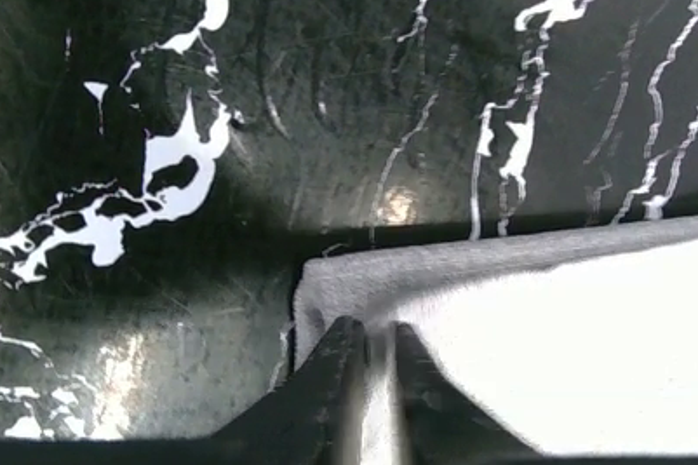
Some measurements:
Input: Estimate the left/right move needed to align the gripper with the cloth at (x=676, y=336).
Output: right: 10.3 centimetres
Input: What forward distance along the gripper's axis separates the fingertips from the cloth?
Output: about 4.9 centimetres
